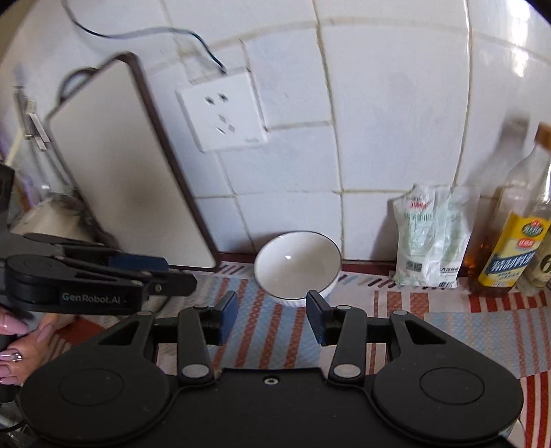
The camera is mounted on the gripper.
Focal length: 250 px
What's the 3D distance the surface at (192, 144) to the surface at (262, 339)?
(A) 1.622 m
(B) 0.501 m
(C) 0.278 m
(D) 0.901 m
(C) 0.278 m

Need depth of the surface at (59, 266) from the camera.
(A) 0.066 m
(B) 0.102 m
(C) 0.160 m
(B) 0.102 m

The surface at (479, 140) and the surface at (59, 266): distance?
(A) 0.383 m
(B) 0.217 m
(A) 0.383 m

